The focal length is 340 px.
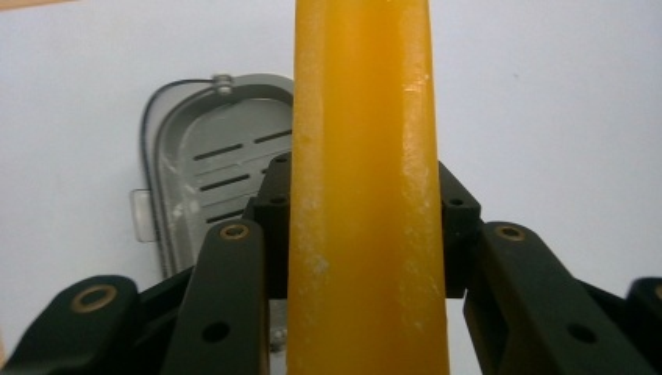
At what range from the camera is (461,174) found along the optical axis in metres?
0.235

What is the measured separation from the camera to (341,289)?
71 mm

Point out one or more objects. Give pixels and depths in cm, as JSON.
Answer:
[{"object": "block", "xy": [367, 117], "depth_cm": 7.6}, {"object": "pale grey slotted dish", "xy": [206, 157], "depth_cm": 16.8}]

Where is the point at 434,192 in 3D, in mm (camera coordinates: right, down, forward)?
(23, 1, 76)

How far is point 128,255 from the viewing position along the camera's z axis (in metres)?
0.175

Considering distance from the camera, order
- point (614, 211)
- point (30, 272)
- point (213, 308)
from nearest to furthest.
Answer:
1. point (213, 308)
2. point (30, 272)
3. point (614, 211)

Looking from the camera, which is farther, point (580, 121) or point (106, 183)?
point (580, 121)

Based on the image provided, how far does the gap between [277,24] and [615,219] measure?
0.291 metres

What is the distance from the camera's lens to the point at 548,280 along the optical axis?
6.2cm

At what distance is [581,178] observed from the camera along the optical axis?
26.0cm

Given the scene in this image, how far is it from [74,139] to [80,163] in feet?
0.047

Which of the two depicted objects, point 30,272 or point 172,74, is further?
point 172,74

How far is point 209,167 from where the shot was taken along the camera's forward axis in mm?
167

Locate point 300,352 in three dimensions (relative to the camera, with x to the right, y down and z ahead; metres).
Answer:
(-0.006, 0.034, 0.069)

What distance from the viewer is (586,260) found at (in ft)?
0.795

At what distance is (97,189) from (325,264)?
0.165 meters

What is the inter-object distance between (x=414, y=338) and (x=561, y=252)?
0.225 m

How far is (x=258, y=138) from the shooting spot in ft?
0.556
